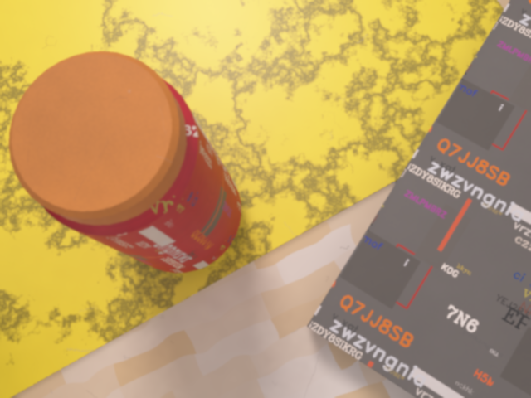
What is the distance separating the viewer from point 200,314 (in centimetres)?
34.6

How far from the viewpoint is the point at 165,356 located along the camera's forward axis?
343mm

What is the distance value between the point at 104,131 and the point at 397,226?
0.155 metres

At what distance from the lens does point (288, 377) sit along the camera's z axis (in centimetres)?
33.5

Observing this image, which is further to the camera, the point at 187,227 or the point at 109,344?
the point at 109,344

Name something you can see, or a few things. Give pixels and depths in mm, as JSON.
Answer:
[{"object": "jar", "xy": [124, 162], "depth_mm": 220}]

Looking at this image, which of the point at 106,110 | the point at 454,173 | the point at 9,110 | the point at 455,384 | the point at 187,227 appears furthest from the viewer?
the point at 9,110

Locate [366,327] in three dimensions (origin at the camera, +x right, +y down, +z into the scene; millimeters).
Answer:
(46, 58, 315)

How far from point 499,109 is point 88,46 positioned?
219mm

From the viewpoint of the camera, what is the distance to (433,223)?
1.056 feet

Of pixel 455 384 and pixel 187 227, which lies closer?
pixel 187 227

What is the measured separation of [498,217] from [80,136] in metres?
0.194

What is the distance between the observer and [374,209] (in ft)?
1.143

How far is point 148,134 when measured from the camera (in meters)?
0.221

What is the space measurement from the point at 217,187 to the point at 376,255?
87 mm

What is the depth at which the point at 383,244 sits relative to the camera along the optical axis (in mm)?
322

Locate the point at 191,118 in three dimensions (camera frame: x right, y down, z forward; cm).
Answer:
(-2.6, -2.8, 24.1)

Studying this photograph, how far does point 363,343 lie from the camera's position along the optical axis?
0.313 m
